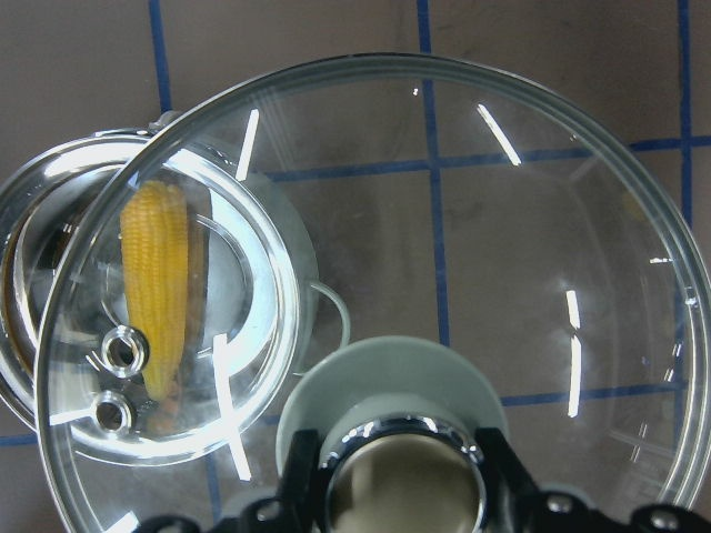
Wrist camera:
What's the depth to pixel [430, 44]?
464 mm
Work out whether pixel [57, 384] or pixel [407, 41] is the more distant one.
Pixel [407, 41]
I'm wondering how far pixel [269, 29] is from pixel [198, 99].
90 mm
